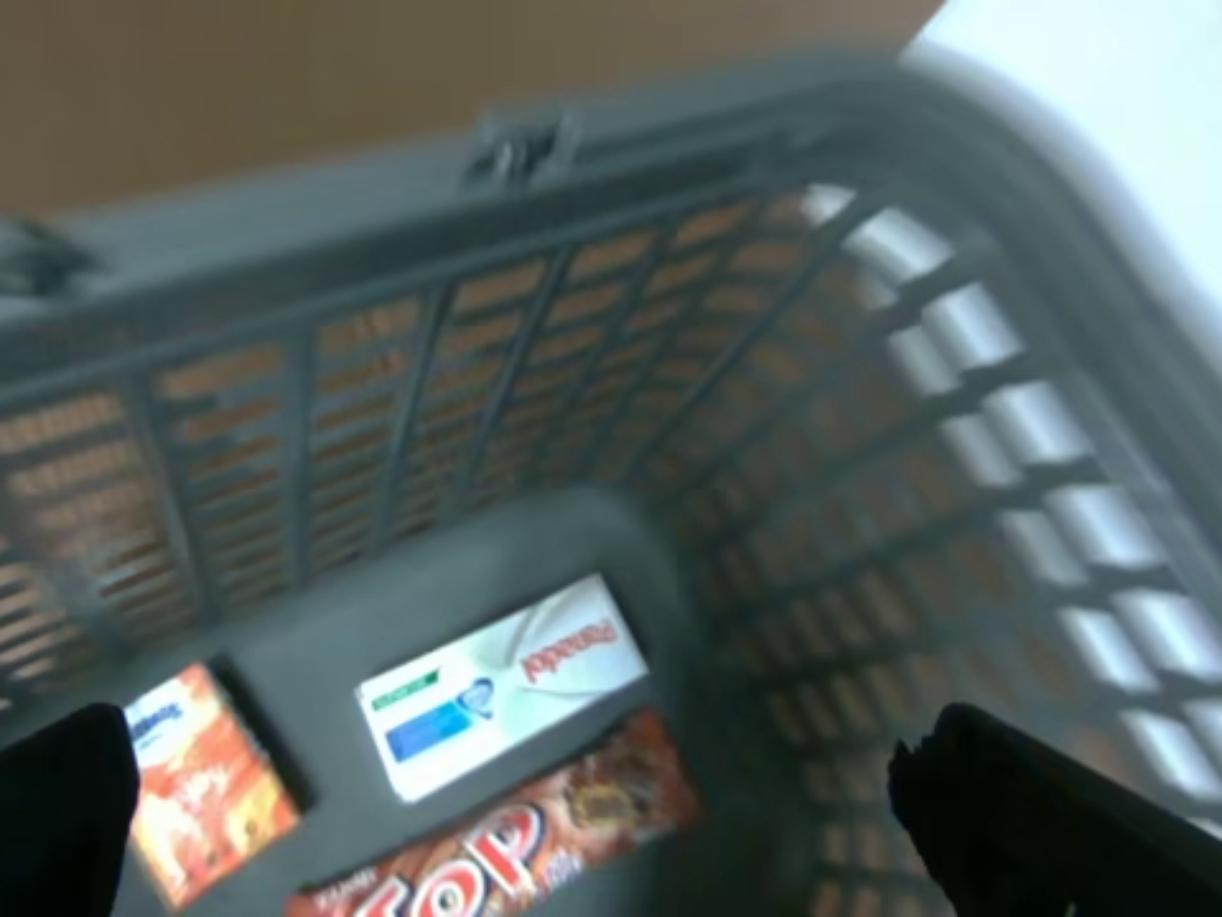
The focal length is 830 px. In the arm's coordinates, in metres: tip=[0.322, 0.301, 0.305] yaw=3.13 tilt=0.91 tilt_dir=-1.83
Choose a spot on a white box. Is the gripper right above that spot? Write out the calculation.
White box: at (490, 689)
Spot straight below the gripper: (316, 802)
Gap right in the image ≈ 0.068 m
Gap up in the image ≈ 0.047 m
Image right, in the arm's axes = (cos(yaw), sin(yaw)) = (cos(3.13), sin(3.13)) = (-1.000, 0.012)
Image up, in the arm's axes = (-sin(yaw), cos(yaw)) = (-0.012, -1.000)
Move = gap right × image right + gap up × image up = 0.068 × (-1.000, 0.012) + 0.047 × (-0.012, -1.000) = (-0.069, -0.046) m
Target = tip + move = (0.322, 0.301) + (-0.069, -0.046) = (0.253, 0.255) m
Distance to move = √((-0.069)² + (-0.046)²) = 0.083 m
Lined up (within 0.02 m)? 0.083 ≥ 0.02, so no
